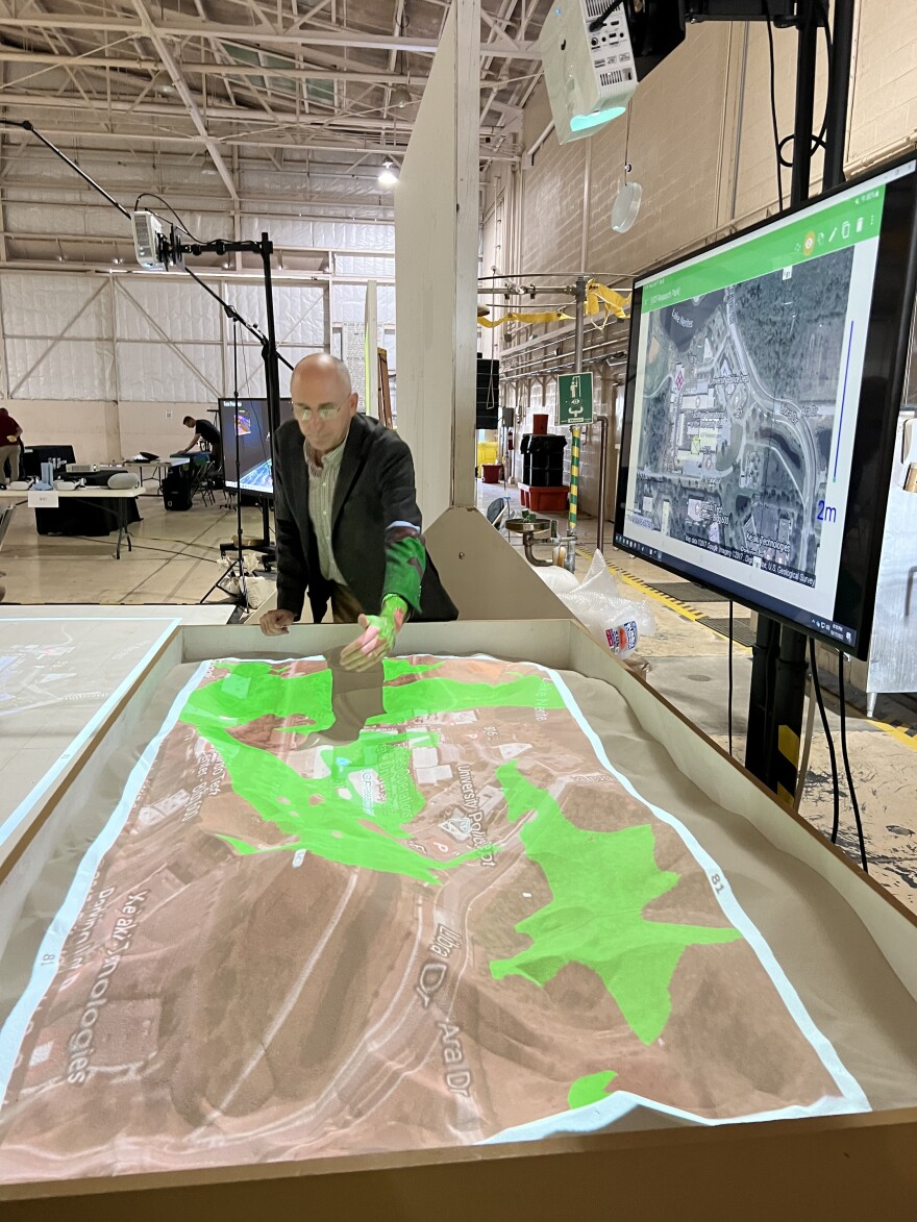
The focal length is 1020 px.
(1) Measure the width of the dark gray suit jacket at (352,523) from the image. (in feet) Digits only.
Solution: 1.4
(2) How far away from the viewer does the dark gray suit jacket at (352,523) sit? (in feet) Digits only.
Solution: 10.4
